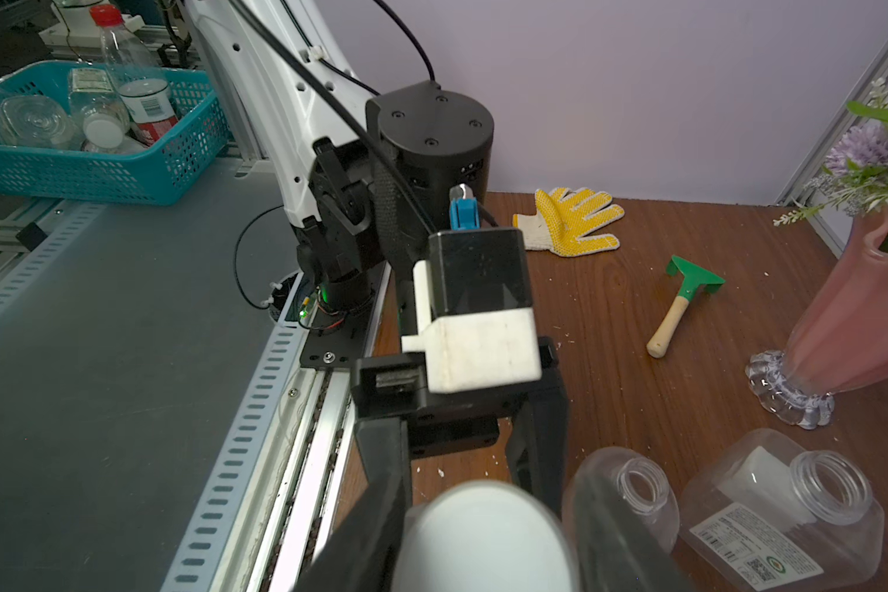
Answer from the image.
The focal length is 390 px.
Suppose someone rolled the square labelled bottle near (778, 511) directly at the white cap near (486, 560). Would it head toward the right or left of the photo?

left

Knock the square labelled bottle near (778, 511) into the white cap near (486, 560): which way does the white cap near (486, 560) go on camera, left or right?

left

Would a stick that only spans the distance from the camera to the square labelled bottle near (778, 511) be long enough to touch the white cap near (486, 560) from the camera?

yes

A rangefinder aimed at the white cap near (486, 560) accidentally measured the square labelled bottle near (778, 511) instead. Is the resulting reading for the white cap near (486, 560) too high or too low?

too high

